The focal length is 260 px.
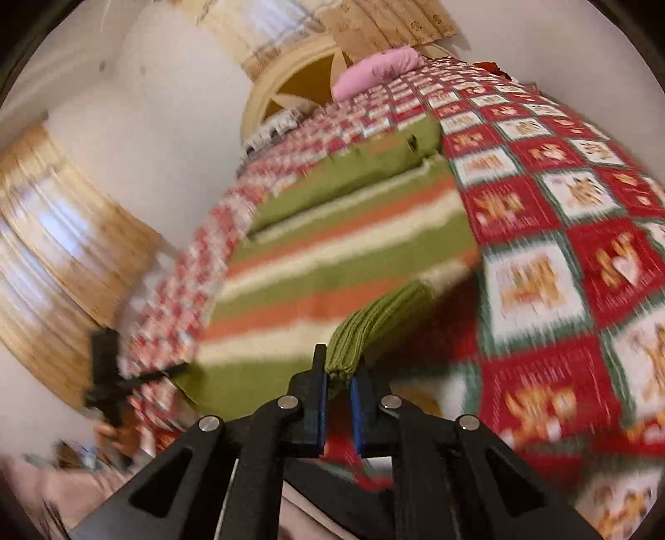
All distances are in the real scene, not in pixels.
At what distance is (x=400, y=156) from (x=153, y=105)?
2692 mm

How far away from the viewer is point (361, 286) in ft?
0.821

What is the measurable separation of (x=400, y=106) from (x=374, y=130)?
0.166 m

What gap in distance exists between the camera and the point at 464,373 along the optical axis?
0.148 metres

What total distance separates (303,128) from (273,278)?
4.203 ft

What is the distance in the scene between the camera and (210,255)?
746 mm

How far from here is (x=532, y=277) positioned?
150 mm

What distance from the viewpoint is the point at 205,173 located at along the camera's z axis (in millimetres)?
2169

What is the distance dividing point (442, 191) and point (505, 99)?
38.9 cm

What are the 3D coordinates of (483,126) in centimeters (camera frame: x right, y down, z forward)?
(25.1, -26.9, 31.0)

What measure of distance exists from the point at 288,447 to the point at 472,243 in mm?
198

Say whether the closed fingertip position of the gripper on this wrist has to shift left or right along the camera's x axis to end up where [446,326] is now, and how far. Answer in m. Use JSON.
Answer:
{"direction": "right", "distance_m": 0.083}

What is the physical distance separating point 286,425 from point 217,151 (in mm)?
2629

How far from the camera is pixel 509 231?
0.183 metres

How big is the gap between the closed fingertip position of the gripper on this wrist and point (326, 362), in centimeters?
2.3

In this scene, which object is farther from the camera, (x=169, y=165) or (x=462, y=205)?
(x=169, y=165)

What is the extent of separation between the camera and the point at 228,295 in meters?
0.428

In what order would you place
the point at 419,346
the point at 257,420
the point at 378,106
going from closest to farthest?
the point at 257,420, the point at 419,346, the point at 378,106

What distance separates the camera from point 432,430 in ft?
0.212

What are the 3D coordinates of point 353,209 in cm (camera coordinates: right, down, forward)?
(2.7, -10.8, 34.9)

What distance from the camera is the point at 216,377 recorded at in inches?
12.67

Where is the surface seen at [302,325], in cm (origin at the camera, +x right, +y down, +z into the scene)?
(-3.4, 4.1, 26.7)

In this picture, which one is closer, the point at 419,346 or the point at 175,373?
the point at 419,346

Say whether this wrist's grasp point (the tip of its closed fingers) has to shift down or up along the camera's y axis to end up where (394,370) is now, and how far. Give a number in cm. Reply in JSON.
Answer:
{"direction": "down", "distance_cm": 2.7}

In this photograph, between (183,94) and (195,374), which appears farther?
(183,94)

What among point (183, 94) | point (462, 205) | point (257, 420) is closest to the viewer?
point (257, 420)

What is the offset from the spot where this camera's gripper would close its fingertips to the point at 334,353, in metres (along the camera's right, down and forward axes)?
(-0.001, -0.007, -0.019)
